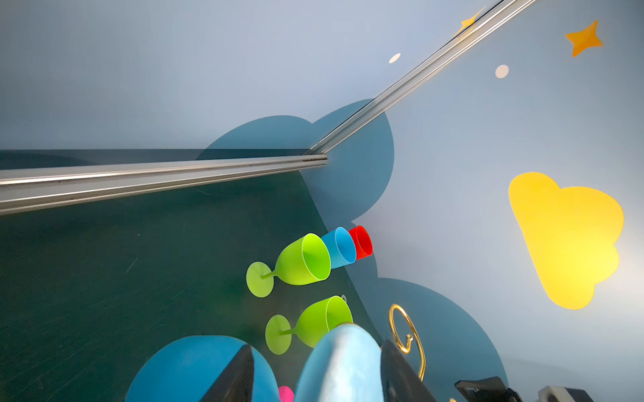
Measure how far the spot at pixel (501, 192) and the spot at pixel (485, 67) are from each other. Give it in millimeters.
I'd say 285 millimeters.
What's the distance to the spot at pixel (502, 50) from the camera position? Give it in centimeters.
I'd estimate 51.6 centimeters.
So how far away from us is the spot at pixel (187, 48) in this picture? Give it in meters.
The camera is 0.219 meters from the spot at pixel (187, 48).
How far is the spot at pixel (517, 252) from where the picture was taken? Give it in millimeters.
Close to 606 millimeters.
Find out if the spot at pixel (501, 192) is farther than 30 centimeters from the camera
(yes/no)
yes
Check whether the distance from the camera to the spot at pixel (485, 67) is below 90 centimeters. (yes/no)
yes
